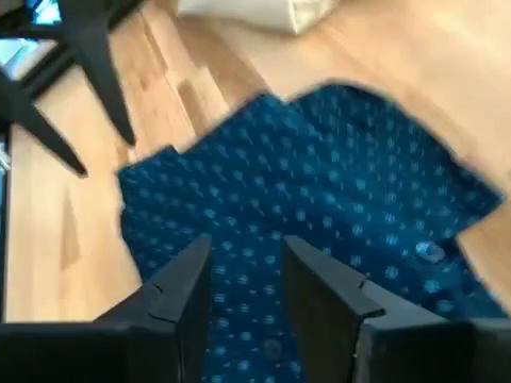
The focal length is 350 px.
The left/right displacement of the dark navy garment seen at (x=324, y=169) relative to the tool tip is seven centimetres right.
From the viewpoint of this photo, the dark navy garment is twenty-six centimetres away.
